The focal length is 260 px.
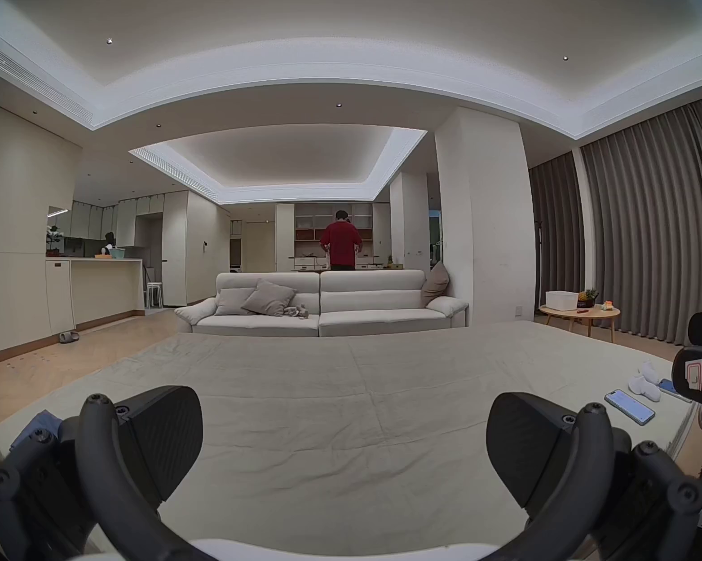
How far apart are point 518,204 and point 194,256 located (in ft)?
17.889

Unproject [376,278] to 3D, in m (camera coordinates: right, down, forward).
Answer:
(0.269, -0.026, 2.713)

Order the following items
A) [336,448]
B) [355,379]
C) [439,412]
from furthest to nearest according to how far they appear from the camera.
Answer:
[355,379] → [439,412] → [336,448]

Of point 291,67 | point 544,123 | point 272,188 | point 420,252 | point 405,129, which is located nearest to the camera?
point 291,67

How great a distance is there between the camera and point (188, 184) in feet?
12.720

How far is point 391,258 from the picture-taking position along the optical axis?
476.3 cm

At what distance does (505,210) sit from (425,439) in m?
2.320

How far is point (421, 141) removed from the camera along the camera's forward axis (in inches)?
111.47

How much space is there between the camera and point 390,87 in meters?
1.766

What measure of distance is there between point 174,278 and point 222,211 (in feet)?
8.158

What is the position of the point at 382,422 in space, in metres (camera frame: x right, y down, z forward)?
(0.071, 0.314, 0.506)

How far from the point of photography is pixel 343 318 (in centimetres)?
218.7

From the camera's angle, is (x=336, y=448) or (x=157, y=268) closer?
(x=336, y=448)

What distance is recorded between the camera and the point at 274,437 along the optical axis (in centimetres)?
44.3

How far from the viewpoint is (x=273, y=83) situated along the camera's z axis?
1655 millimetres

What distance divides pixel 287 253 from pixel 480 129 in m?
4.899

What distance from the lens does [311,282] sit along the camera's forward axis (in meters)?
2.668

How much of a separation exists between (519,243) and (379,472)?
2455 mm

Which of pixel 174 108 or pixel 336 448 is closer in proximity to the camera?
pixel 336 448

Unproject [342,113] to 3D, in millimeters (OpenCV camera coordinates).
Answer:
(-83, -1695, 2225)

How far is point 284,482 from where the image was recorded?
32.1 cm

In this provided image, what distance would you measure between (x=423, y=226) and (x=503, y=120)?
2.215 metres

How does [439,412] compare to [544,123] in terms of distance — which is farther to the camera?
[544,123]
